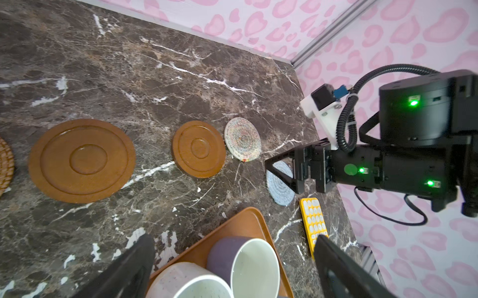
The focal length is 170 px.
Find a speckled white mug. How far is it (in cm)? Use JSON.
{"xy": [185, 279], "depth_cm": 18.1}
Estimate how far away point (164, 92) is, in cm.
32.8
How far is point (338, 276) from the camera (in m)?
0.074
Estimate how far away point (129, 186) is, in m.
0.252
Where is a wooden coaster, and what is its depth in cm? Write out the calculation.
Pixel: (82, 159)
Edge pixels: (82, 119), (82, 203)
Span in the image = 203 - 119 = 84 px
Real span ≈ 10.7 cm
Depth = focal length × real span / span in the image = 170 × 10.7 / 84 = 21.7 cm
